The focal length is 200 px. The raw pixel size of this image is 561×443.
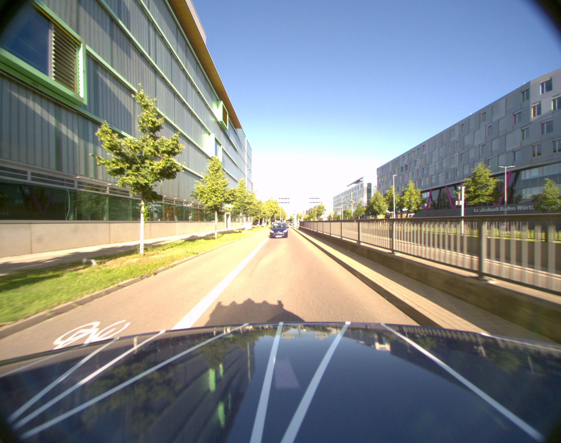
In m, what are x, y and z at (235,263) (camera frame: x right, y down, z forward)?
(-1.92, 1.65, 8.22)

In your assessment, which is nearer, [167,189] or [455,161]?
[167,189]

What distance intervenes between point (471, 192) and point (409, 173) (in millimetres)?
40791

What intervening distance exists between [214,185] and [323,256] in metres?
12.1

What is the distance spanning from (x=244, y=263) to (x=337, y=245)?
5.13 meters

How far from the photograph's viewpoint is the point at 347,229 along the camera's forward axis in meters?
9.36

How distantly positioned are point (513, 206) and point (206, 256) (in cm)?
5963

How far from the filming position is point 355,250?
786 cm

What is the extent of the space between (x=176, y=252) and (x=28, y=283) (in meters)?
5.23

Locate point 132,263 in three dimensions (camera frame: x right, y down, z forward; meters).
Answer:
(-5.79, 1.55, 7.63)

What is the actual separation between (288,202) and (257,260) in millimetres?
36813

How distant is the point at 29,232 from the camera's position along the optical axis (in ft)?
27.6

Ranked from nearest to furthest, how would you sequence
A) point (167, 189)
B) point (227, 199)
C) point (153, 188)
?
point (153, 188), point (227, 199), point (167, 189)

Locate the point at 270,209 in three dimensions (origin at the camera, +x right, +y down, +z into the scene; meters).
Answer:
(-3.94, -4.81, 66.30)

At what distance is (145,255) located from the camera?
9262 mm

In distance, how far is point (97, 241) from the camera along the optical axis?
1149 centimetres

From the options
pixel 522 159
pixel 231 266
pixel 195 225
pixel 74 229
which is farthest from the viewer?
pixel 522 159

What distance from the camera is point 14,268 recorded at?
6.69 m

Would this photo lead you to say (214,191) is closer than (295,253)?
No

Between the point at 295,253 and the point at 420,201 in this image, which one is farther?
the point at 420,201

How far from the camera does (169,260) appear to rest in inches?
326

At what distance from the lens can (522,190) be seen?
39770mm

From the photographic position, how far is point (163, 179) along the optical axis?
336 inches
